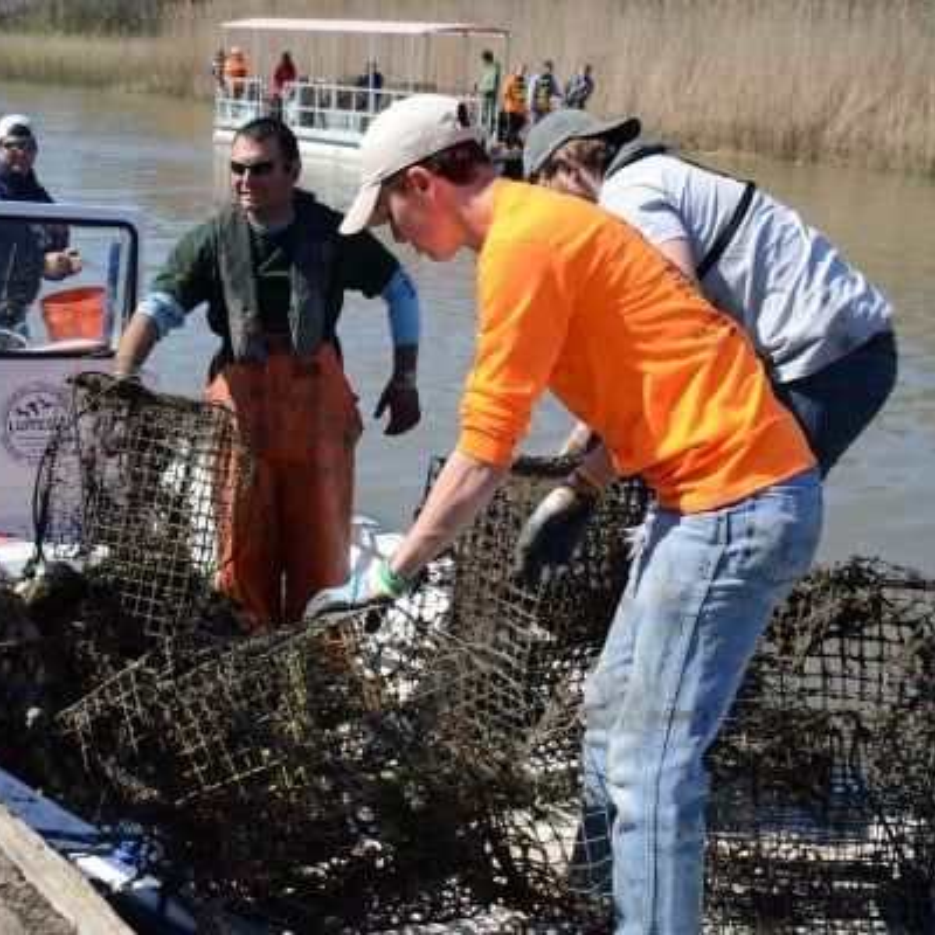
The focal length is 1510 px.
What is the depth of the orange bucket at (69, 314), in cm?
609.8
